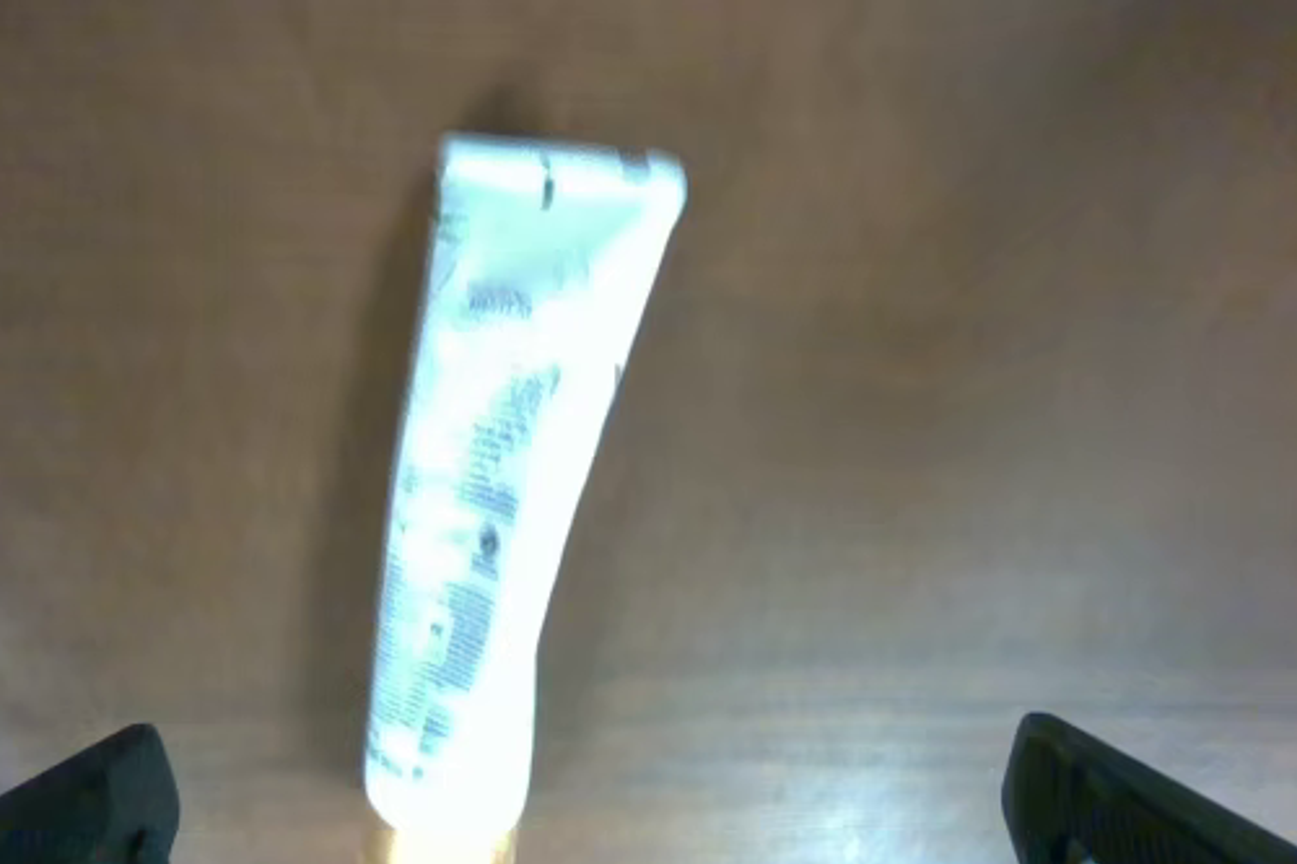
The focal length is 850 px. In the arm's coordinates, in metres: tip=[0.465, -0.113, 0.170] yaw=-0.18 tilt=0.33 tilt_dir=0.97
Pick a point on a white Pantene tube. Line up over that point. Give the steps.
White Pantene tube: pixel (556, 211)
Going straight down, the gripper lands at: (524, 526)
Error right in the image ≈ 0.010 m
Error up in the image ≈ 0.081 m
Image right, in the arm's axes = (cos(yaw), sin(yaw)) = (cos(-0.18), sin(-0.18)) = (0.984, -0.179)
Image up, in the arm's axes = (-sin(yaw), cos(yaw)) = (0.179, 0.984)
Move = error right × image right + error up × image up = 0.010 × (0.984, -0.179) + 0.081 × (0.179, 0.984) = (0.024, 0.078) m
Target = tip + move = (0.465, -0.113) + (0.024, 0.078) = (0.489, -0.035) m
Distance to move = √(0.024² + 0.078²) = 0.082 m
Lined up already (within 0.02 m)? 0.082 ≥ 0.02, so no
